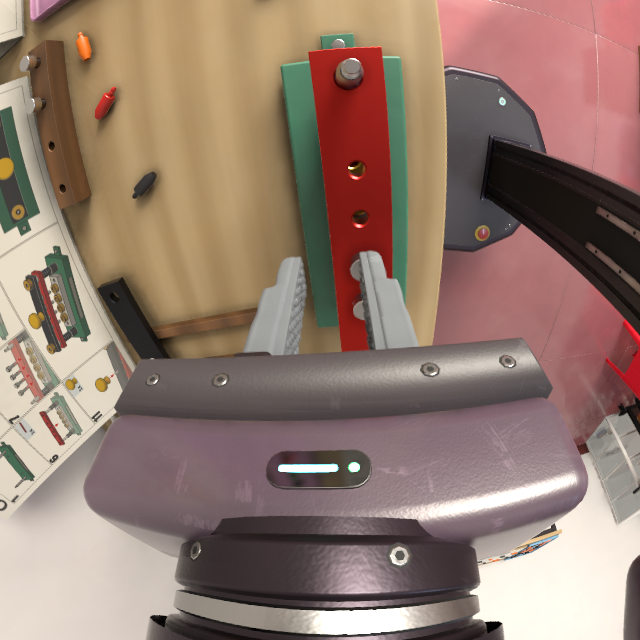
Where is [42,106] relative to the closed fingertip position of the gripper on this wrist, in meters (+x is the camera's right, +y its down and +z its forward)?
(-0.251, -0.163, -0.005)

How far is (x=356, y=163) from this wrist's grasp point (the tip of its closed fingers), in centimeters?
8.9

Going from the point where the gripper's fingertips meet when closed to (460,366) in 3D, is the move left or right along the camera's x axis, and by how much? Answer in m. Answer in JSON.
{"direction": "right", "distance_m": 0.027}

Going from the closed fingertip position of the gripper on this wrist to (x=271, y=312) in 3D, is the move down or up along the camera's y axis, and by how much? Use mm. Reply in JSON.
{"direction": "down", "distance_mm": 22}

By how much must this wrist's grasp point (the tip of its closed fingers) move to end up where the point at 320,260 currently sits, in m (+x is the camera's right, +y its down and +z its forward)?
(-0.006, -0.024, 0.099)

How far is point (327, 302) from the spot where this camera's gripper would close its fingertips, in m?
0.124

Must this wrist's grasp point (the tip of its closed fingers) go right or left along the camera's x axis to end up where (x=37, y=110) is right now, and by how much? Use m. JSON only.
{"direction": "left", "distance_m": 0.250}

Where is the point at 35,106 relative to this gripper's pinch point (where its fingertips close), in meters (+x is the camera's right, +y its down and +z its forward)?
(-0.247, -0.156, -0.016)

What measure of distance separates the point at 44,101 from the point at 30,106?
17 millimetres

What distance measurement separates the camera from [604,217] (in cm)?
31.4

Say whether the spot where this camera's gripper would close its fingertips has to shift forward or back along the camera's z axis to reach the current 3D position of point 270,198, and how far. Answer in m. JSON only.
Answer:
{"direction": "forward", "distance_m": 0.087}

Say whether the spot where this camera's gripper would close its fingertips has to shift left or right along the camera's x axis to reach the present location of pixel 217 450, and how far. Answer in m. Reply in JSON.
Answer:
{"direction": "left", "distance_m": 0.027}

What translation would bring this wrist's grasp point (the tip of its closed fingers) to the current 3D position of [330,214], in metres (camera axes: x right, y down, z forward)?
(0.000, -0.033, 0.007)

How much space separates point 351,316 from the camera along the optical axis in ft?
0.688

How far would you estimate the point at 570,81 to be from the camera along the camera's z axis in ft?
2.116

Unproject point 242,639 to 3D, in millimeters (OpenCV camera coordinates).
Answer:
(-10, 41, 25)

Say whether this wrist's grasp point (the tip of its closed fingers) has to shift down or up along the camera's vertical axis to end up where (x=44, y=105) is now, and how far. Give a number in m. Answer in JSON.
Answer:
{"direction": "up", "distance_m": 0.165}

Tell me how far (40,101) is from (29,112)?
0.013m

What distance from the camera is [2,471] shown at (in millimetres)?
210
